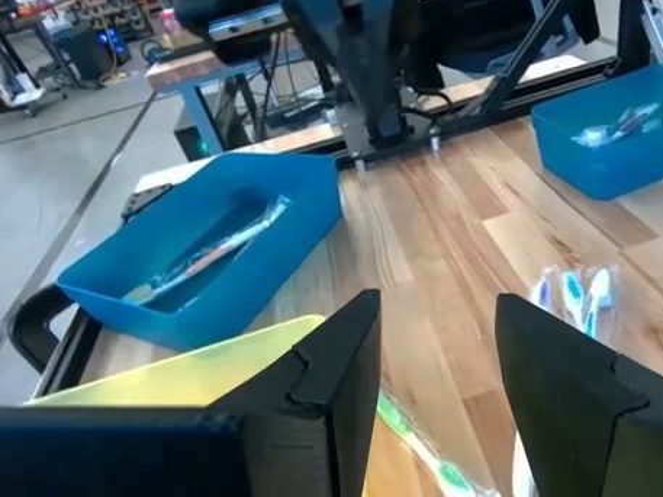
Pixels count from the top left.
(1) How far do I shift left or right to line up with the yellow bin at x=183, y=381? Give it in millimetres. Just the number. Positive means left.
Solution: 166
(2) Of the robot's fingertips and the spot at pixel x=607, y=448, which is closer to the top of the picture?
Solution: the robot's fingertips
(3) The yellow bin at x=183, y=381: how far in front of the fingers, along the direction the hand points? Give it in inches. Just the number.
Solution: 7.3
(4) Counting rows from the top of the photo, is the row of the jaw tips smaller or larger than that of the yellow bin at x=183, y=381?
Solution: smaller
